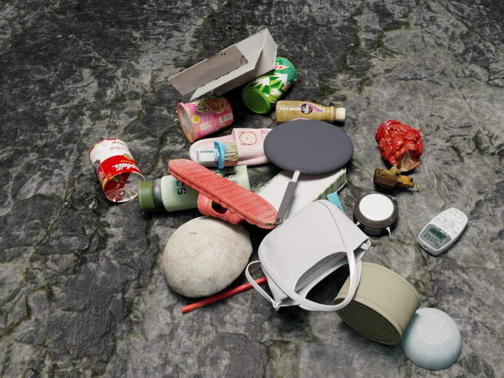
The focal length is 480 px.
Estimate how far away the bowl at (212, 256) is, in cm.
89.8
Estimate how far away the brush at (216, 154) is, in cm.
99.1
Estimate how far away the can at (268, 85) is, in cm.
121.6
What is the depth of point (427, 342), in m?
0.792
